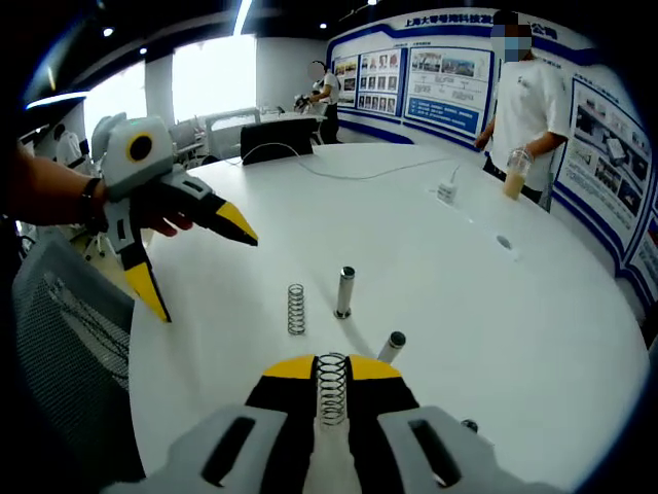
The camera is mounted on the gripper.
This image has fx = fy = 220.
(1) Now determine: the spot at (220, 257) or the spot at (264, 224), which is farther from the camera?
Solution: the spot at (264, 224)
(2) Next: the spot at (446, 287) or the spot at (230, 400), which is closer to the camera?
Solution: the spot at (230, 400)
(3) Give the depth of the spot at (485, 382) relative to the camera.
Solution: 14.1 cm
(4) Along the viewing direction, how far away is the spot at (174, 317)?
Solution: 18.1 cm
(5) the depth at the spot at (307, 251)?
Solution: 27.6 cm
